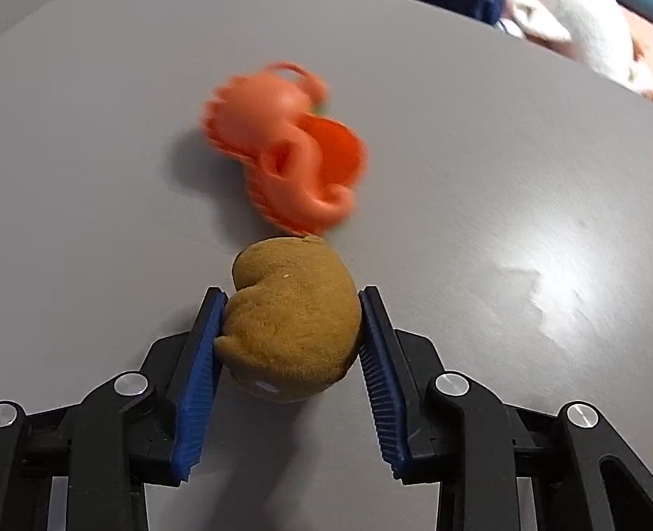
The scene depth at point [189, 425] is 7 cm.
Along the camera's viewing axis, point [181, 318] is 14 cm out.
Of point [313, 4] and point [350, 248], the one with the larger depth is point [313, 4].
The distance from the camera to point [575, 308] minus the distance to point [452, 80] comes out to -7 cm.
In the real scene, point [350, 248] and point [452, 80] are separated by 14 cm, point to point.
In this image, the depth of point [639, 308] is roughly 16 cm.
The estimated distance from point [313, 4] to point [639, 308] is 27 cm.
